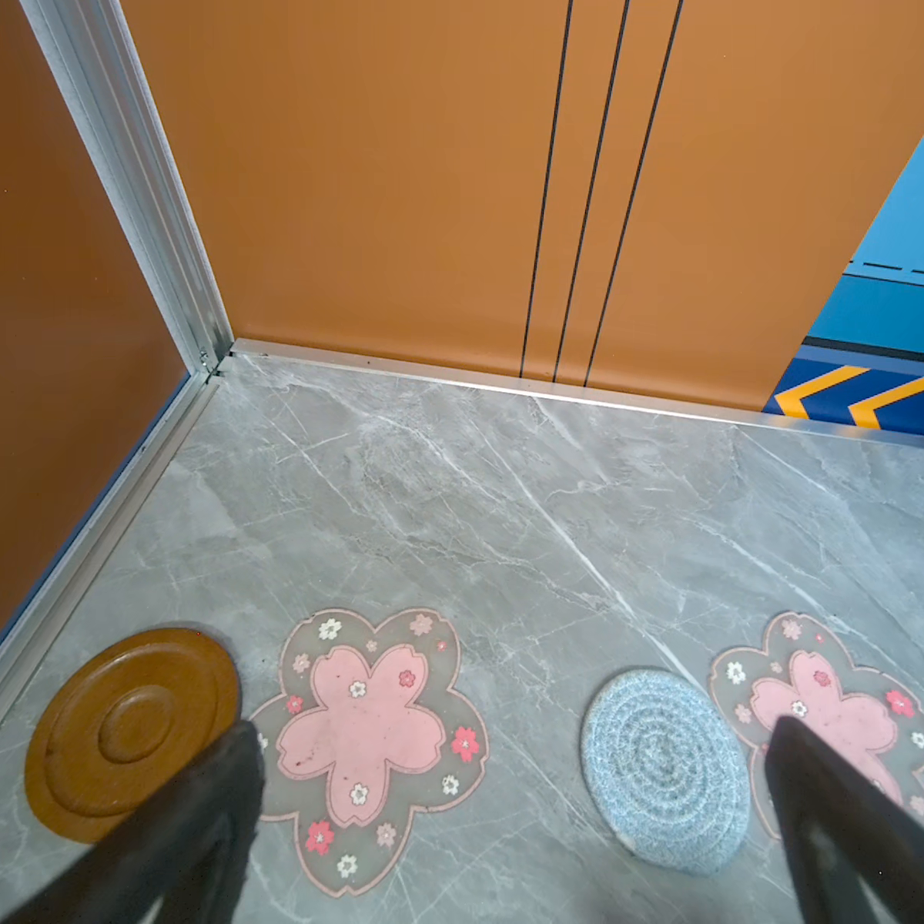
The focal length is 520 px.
How far to the side of the end effector does the pink flower coaster @ x=373, y=733 lie?
left 87 millimeters
Robot self-check: advance 370 millimeters in gripper direction; still short of the pink flower coaster @ x=373, y=733? Return a boolean.
false
From the tips of the fingers, how far forward along the approach axis is the brown wooden coaster @ x=152, y=701?
164 millimeters
To grab the brown wooden coaster @ x=152, y=701, do I steer left or right?
left
